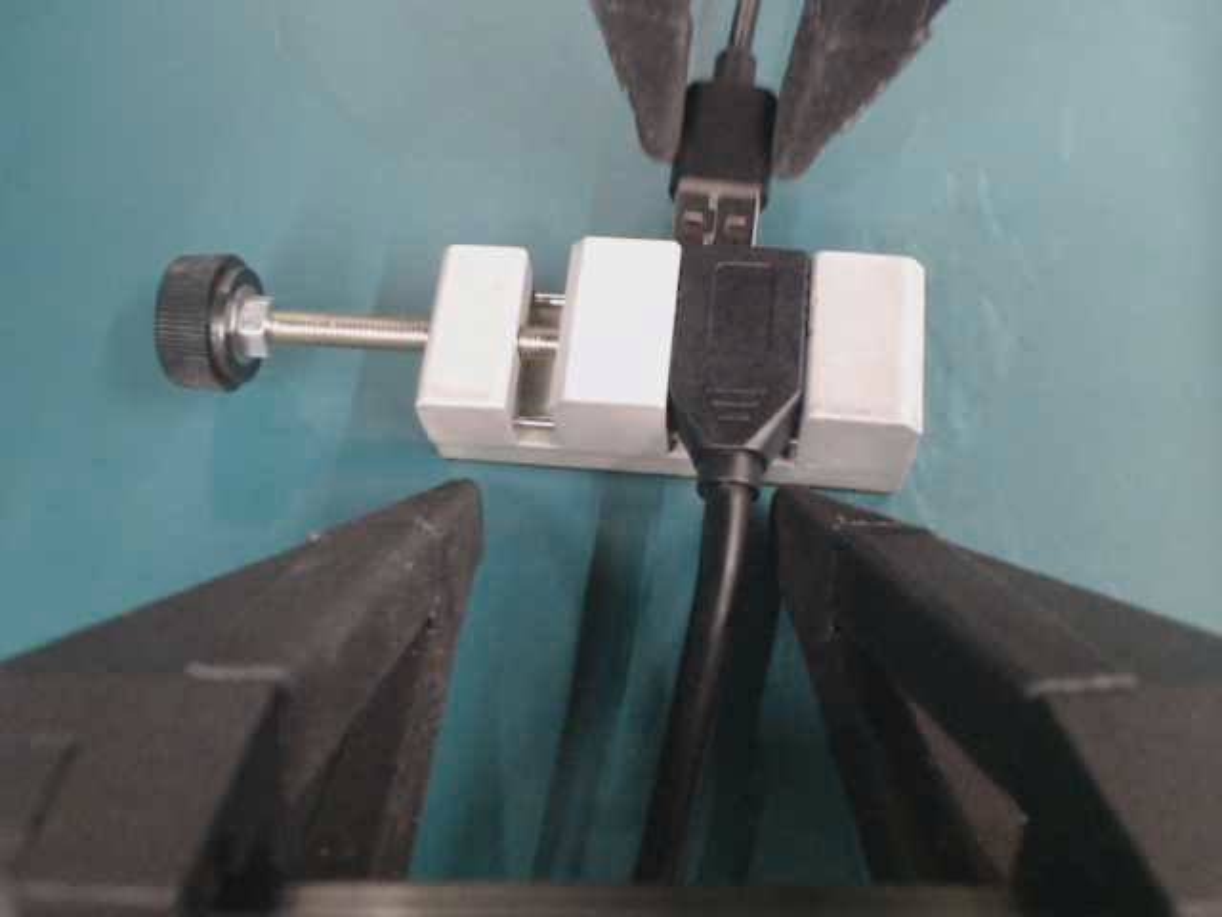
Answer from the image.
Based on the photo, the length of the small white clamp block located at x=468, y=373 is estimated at 28 millimeters.
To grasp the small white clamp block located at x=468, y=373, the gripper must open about 12 millimeters.
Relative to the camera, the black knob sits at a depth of 167 millimeters.
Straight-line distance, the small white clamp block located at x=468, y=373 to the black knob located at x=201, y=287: 39 millimeters.
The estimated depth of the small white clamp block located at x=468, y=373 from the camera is 164 millimeters.
